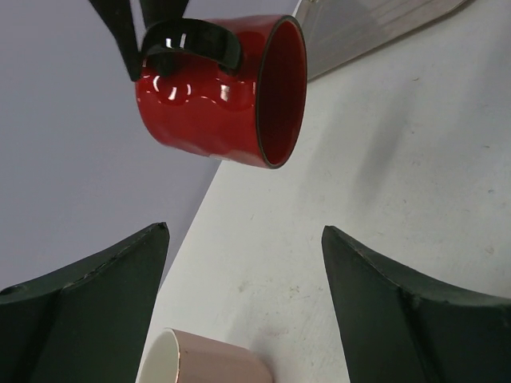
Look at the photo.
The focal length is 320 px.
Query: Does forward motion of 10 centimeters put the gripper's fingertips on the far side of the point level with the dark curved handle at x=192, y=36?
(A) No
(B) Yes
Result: B
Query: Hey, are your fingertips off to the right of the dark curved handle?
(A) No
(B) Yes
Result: B
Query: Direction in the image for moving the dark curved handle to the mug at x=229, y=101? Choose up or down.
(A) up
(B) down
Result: B
